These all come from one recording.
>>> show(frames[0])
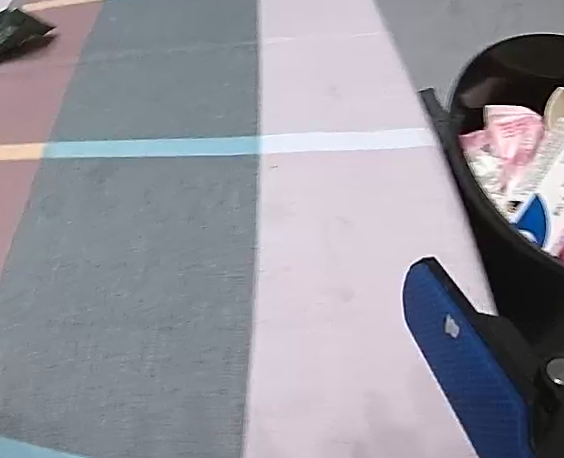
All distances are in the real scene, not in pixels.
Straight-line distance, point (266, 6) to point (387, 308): 281 mm.
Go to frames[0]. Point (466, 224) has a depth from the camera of 279 mm.
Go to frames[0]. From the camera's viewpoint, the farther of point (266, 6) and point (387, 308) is point (266, 6).
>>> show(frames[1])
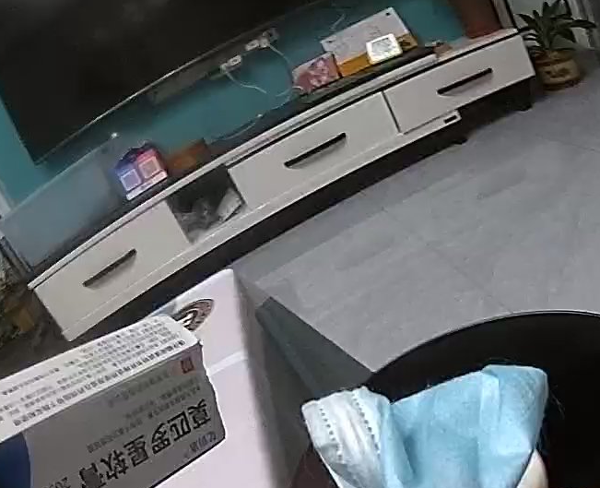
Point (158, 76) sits 2061 mm from the camera.
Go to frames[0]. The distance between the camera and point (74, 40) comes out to 402 mm.
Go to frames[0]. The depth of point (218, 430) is 229 mm.
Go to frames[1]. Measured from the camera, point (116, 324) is 2044 mm away.
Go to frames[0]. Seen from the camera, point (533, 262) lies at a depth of 251 mm.
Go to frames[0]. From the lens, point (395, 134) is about 319 mm away.
